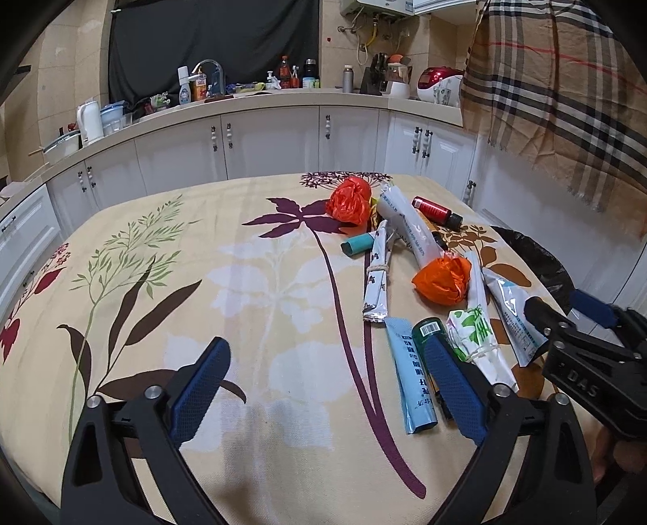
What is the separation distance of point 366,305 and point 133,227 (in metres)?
0.363

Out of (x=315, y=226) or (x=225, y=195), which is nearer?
(x=315, y=226)

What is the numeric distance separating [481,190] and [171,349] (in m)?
0.816

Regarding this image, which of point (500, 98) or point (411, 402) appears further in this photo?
point (500, 98)

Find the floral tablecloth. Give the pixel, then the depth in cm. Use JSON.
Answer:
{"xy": [162, 283], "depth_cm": 20.4}

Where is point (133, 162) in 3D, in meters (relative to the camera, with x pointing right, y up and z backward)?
(-0.892, 0.501, -0.799)

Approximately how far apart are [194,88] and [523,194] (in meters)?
1.740

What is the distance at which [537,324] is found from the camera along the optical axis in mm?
120

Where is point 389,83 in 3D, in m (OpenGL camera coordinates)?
(0.342, 1.026, -1.040)

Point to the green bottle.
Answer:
(430, 329)

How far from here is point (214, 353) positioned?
96mm

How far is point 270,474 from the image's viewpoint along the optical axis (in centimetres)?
9.6

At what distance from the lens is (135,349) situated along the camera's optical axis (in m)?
0.144

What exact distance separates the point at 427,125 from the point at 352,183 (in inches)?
29.82

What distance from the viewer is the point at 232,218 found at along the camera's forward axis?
30.1 cm

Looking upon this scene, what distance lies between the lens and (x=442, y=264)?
17.5 cm

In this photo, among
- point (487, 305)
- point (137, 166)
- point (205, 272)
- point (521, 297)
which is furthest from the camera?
point (137, 166)

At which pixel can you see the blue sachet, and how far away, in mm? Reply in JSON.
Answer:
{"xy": [413, 380], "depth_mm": 129}

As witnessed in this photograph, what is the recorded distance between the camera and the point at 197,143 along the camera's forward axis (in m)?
0.869

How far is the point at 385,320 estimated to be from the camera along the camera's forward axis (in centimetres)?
17.2
